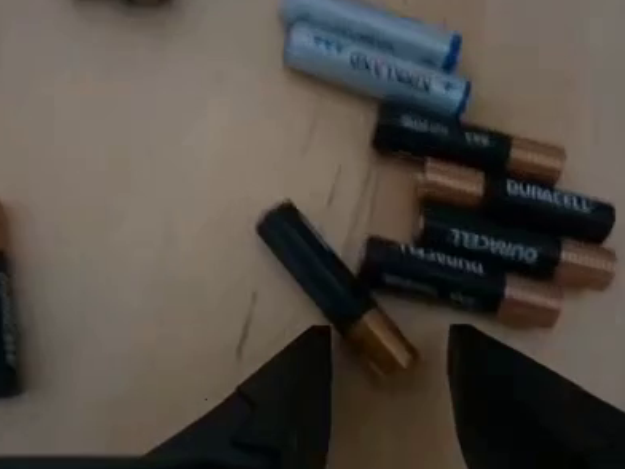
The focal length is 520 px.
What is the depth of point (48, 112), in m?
0.117
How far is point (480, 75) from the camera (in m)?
0.125
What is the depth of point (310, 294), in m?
0.107
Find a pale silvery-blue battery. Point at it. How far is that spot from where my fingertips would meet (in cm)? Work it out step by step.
Where the fingertips would meet: pixel (386, 348), depth ≈ 11.0 cm
Pale silvery-blue battery: pixel (326, 55), depth ≈ 11.5 cm
Ahead = object depth - fingertip depth = 11.5 - 11.0 = 0.5 cm
Right of the fingertips ≈ -1.3 cm
Down from the fingertips ≈ -6.4 cm
Straight-line distance = √(ahead² + right² + down²) = √(0.5² + (-1.3)² + (-6.4)²) = 6.5 cm
